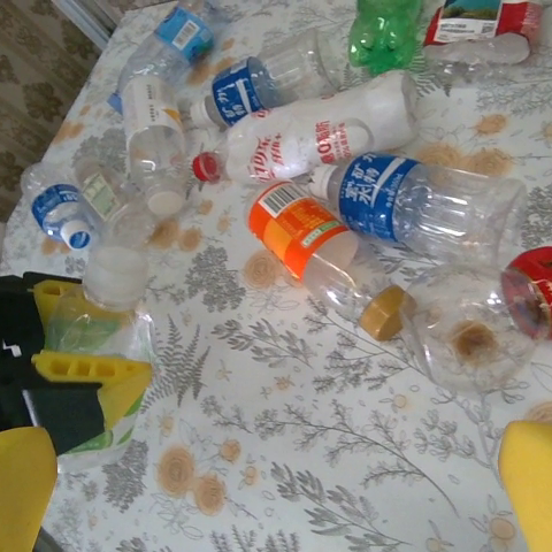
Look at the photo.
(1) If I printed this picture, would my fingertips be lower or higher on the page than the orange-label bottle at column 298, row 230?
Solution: The fingertips are lower in the picture.
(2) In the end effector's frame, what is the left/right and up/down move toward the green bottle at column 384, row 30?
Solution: Shift 10.2 cm right and 10.2 cm up.
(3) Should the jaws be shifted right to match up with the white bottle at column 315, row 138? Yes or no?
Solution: Yes
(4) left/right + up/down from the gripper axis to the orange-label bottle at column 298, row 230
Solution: Shift 2.1 cm right and 4.2 cm down.
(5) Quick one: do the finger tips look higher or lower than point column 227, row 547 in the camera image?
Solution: The finger tips are higher in the camera image.
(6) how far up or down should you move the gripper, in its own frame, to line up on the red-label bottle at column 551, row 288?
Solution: It's 4.0 cm down in the gripper's frame.
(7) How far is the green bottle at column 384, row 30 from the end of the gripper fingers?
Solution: 40.8 cm, roughly.
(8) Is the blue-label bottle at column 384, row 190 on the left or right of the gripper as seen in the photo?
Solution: right
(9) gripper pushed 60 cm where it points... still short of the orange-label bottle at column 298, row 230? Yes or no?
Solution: No
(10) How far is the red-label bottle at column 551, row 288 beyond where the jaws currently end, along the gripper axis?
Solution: The red-label bottle at column 551, row 288 is 15.3 cm ahead.
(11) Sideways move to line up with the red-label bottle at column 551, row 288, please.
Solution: Maybe 15.7 cm right.
